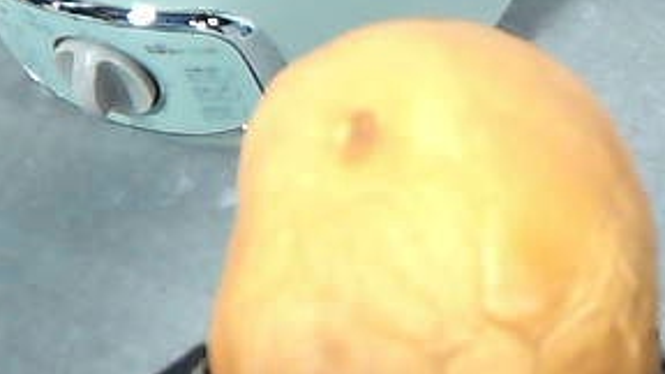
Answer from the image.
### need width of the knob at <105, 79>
3.8 cm

